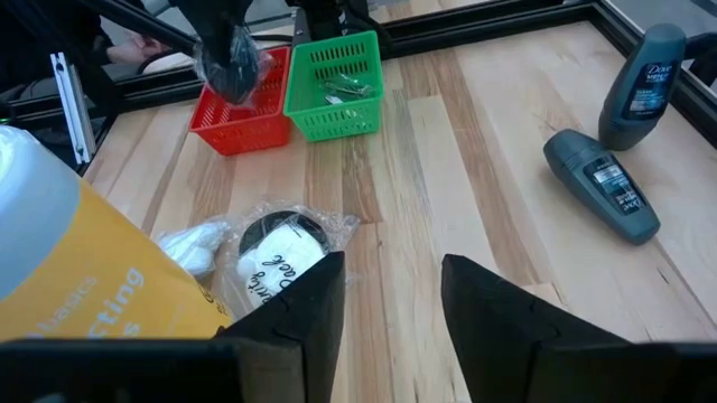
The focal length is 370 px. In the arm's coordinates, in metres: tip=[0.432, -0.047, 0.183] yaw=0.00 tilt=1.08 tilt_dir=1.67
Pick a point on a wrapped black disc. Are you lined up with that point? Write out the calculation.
Wrapped black disc: pixel (231, 65)
Spot straight below the gripper: below the picture
Gap right in the picture: about -0.162 m
Gap up in the picture: about 0.300 m
Picture right, in the arm's axes = (cos(yaw), sin(yaw)) = (cos(0.00), sin(0.00)) = (1.000, 0.000)
Picture up, in the arm's axes = (-sin(yaw), cos(yaw)) = (0.000, 1.000)
Move = gap right * picture right + gap up * picture up = -0.162 * (1.000, 0.000) + 0.300 * (0.000, 1.000) = (-0.162, 0.300) m
Goal = tip + move = (0.432, -0.047) + (-0.162, 0.300) = (0.270, 0.253) m
Distance to move = sqrt((-0.162)^2 + 0.300^2) = 0.341 m
Lined up (within 0.02 m)? 0.341 >= 0.02, so no
